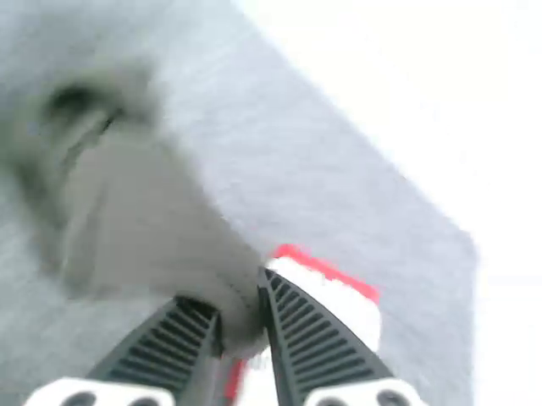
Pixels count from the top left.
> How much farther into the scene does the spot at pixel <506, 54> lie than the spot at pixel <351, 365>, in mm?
roughly 360 mm
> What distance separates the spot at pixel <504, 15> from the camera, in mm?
roughly 423 mm
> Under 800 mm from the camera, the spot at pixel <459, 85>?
yes
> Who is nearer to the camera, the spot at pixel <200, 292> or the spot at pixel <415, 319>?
the spot at pixel <200, 292>
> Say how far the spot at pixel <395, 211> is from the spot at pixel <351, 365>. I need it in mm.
roughly 497 mm
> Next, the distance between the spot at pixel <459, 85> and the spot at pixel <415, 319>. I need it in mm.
roughly 313 mm
